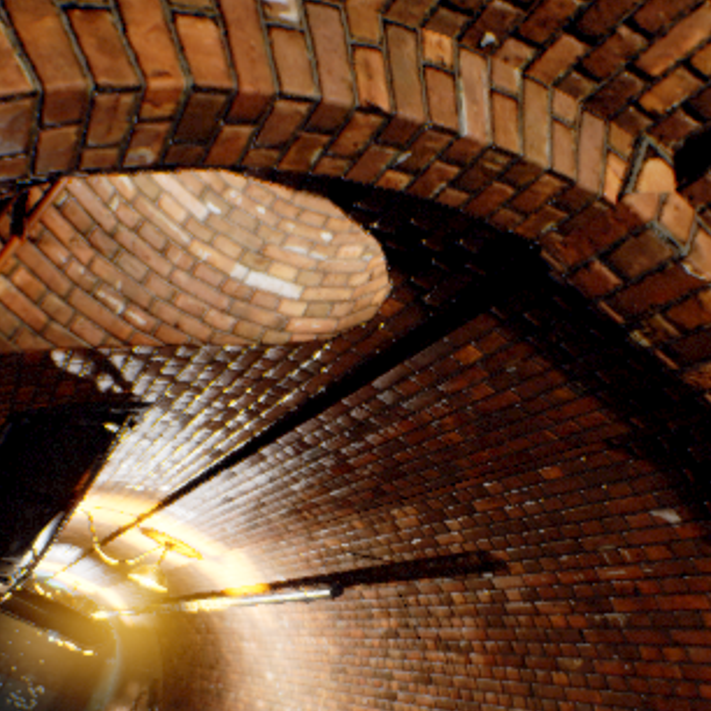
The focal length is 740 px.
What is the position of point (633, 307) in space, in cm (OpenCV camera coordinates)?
(81, -13, 215)

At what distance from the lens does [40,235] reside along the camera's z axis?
10.9 feet

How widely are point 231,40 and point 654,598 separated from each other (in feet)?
10.2

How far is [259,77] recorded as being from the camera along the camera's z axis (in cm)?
154

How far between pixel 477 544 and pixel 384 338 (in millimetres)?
1800

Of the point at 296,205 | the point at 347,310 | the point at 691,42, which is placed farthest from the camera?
the point at 296,205

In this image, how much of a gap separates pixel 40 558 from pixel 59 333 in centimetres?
190

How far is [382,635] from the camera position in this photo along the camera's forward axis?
237 inches

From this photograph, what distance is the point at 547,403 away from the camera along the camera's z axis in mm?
2976

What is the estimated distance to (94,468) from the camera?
14.3ft

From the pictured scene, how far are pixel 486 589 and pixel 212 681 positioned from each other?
25.4 ft

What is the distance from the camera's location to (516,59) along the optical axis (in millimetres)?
1846

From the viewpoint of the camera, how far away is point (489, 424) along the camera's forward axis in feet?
10.8

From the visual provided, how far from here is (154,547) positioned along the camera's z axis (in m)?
8.95

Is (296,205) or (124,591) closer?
(296,205)

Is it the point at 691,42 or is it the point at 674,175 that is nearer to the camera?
the point at 691,42

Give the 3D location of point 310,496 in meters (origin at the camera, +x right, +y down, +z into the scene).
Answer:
(-0.30, 1.00, 5.11)

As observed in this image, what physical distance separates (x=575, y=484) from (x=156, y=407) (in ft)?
8.17

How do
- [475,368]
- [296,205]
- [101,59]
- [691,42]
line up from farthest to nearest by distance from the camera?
[296,205]
[475,368]
[691,42]
[101,59]

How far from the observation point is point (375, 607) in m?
5.99

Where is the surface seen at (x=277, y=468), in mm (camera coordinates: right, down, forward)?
(-494, 770, 4908)

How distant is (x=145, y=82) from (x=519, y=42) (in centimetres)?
85

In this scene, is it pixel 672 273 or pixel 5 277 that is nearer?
pixel 672 273
